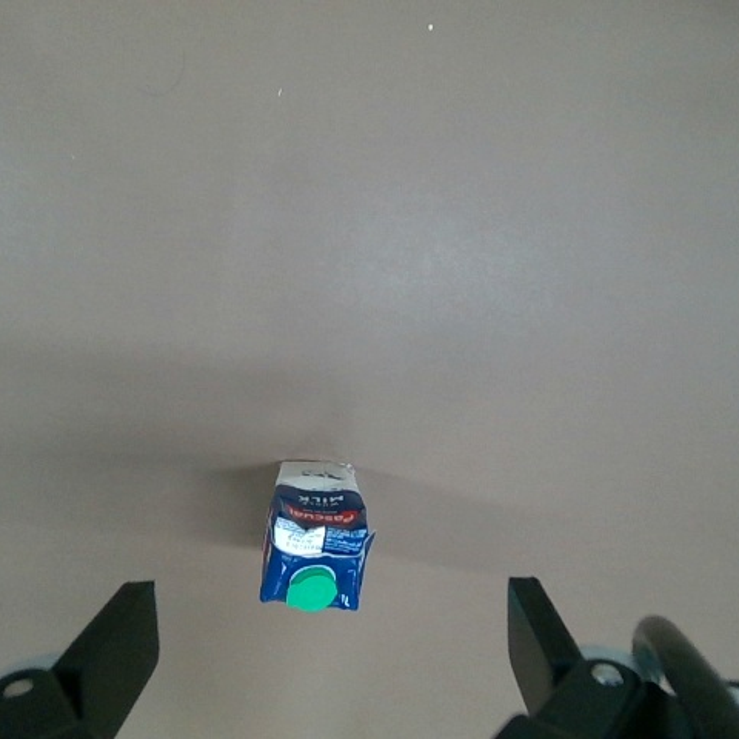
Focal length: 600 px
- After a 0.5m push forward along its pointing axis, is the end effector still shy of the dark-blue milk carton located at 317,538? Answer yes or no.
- No.
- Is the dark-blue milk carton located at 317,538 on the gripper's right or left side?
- Left.
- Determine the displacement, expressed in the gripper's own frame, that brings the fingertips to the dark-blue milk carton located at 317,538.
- 0.024m to the left, 0.082m down, 0.236m forward.
